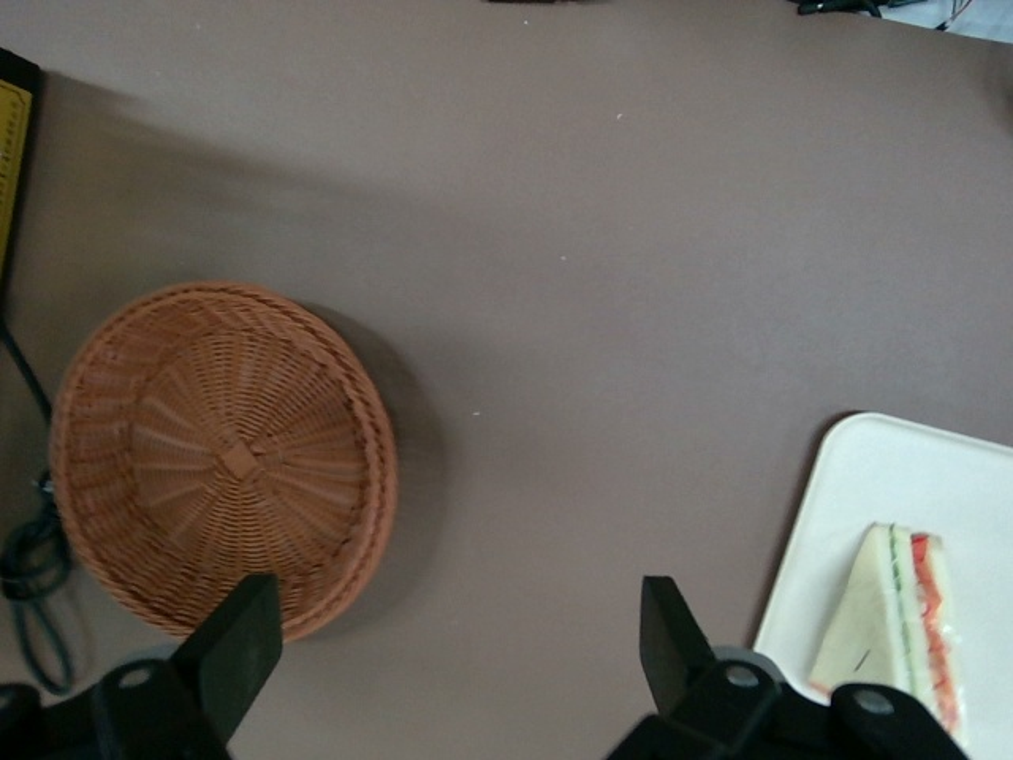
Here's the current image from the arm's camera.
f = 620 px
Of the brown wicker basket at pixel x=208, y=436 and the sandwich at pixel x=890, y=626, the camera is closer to the sandwich.
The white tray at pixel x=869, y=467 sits 46.0 centimetres from the camera.
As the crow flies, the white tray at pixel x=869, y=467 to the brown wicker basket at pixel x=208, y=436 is 52.9 centimetres.
